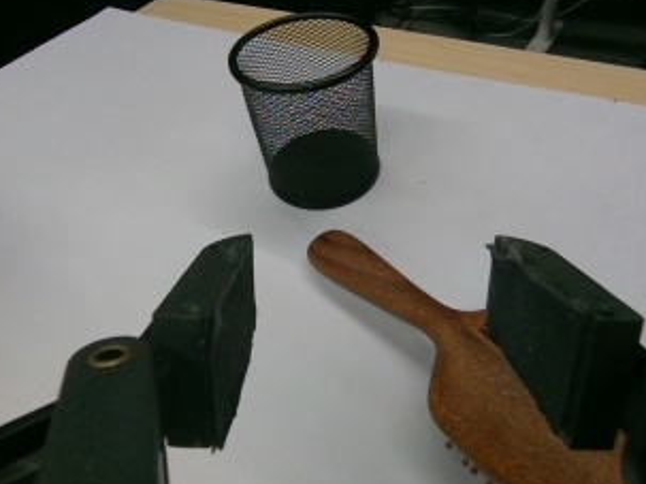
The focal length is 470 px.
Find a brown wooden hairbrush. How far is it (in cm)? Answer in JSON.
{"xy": [485, 412], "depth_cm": 18.5}
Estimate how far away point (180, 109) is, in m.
0.42
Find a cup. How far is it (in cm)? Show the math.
Location: (303, 58)
Endpoints: (303, 13), (303, 207)
Size in the image = 207 - 13 = 194 px
Actual size ≈ 12.6 cm
Depth = focal length · actual size / size in the image = 470 · 12.6 / 194 = 30.5 cm
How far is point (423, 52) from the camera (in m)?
0.48
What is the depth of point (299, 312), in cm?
27.0
